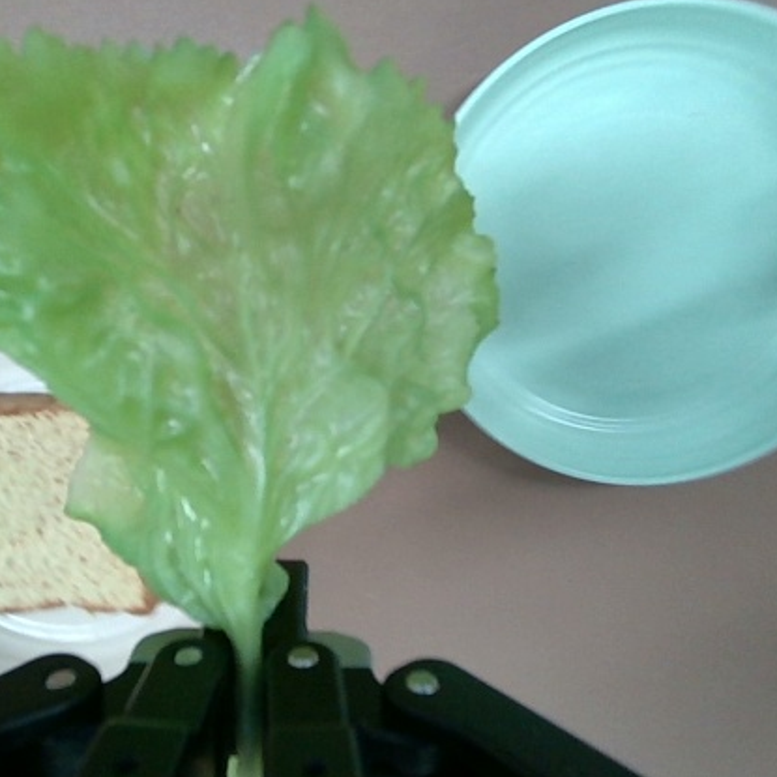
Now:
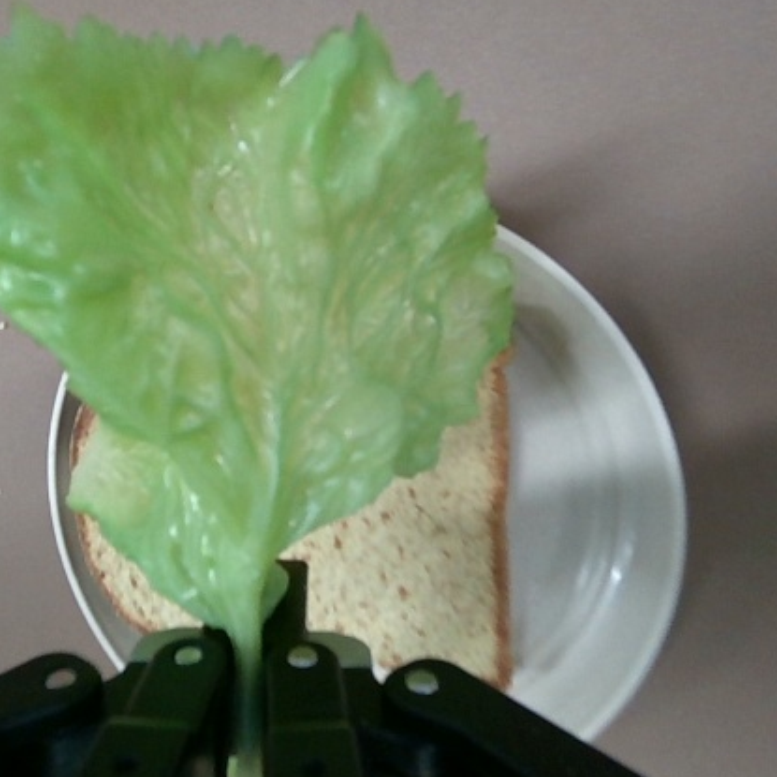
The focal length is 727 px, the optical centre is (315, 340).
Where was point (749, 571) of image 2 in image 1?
hidden
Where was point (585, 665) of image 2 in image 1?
hidden
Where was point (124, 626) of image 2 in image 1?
out of view
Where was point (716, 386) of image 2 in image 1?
hidden
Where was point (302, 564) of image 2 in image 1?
on the gripper
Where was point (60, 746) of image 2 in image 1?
on the gripper
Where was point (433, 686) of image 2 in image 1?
on the gripper
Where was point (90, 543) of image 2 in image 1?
out of view
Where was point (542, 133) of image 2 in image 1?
hidden
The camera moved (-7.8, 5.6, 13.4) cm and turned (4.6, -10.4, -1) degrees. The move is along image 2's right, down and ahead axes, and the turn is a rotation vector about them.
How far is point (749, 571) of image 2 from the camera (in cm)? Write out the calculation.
In image 1: hidden, so can't triangulate
Depth by eye ≈ 21.6 cm
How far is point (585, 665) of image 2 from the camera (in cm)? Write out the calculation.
In image 1: hidden, so can't triangulate
Depth by eye ≈ 21.6 cm
